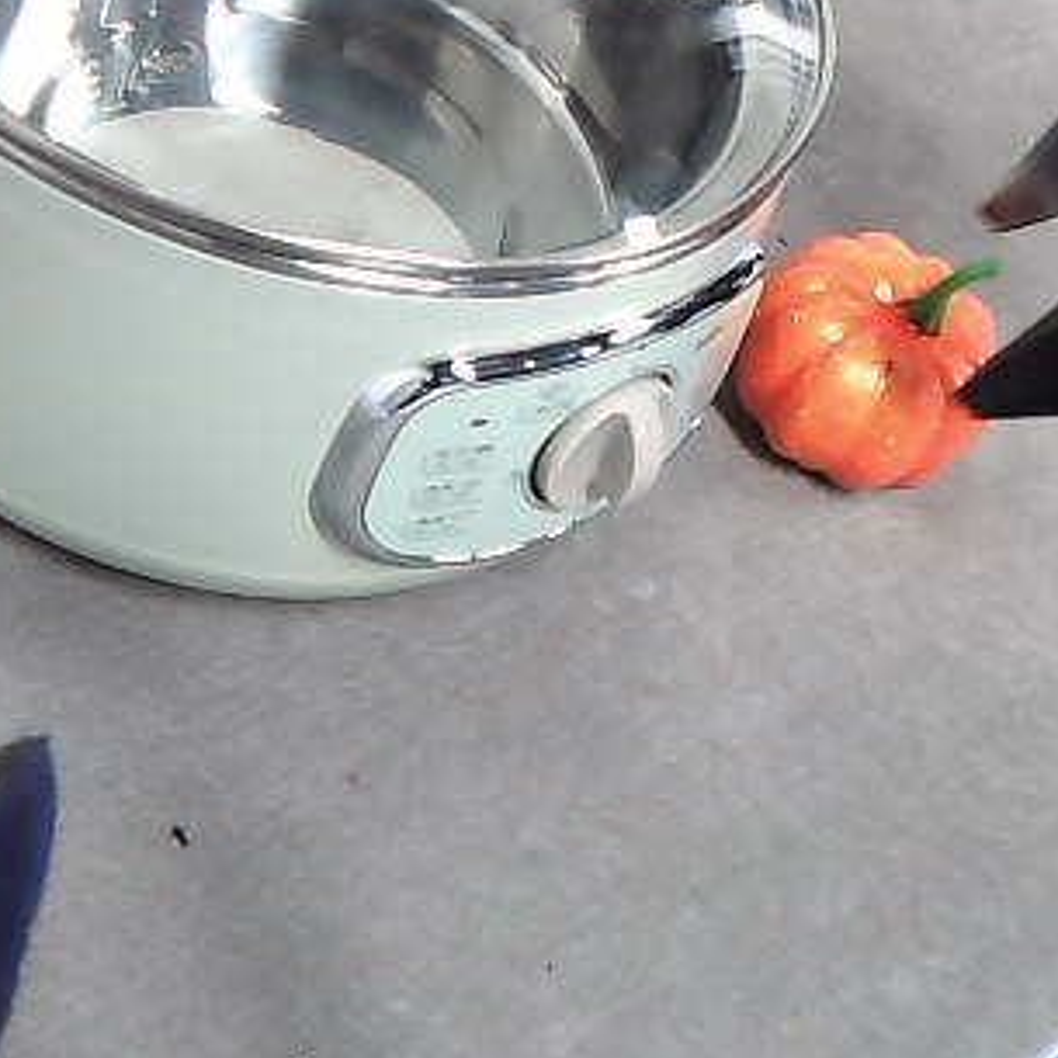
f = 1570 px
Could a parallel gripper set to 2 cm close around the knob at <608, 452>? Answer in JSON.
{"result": false}

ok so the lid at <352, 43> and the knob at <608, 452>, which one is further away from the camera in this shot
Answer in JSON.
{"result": "lid"}

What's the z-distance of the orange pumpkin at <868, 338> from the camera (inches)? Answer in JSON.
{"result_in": 18.4}

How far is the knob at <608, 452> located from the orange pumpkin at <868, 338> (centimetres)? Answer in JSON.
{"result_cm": 13.9}

